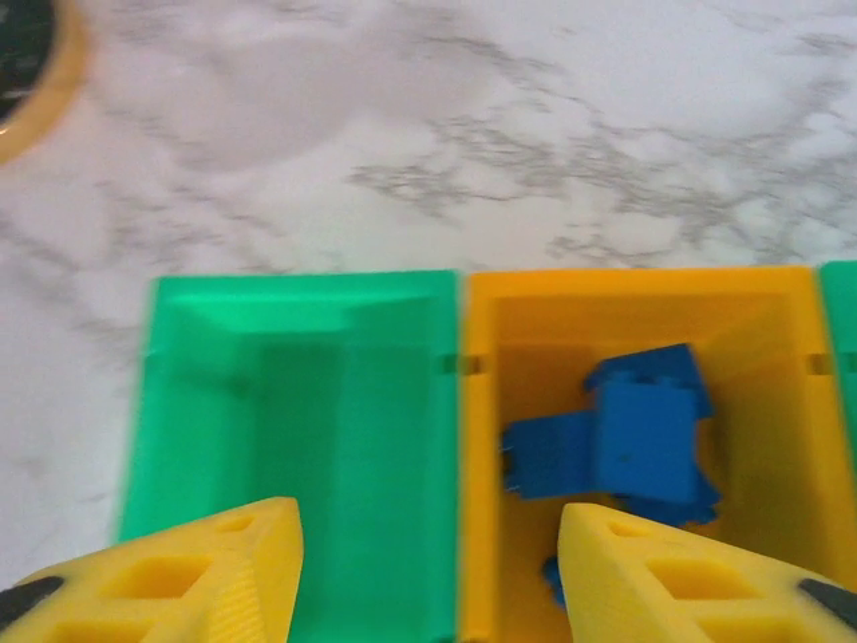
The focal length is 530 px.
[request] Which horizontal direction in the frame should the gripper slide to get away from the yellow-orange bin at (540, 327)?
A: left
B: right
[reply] A
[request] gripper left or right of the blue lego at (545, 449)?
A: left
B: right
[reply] A
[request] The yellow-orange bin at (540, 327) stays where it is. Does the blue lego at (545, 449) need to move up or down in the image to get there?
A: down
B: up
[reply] B
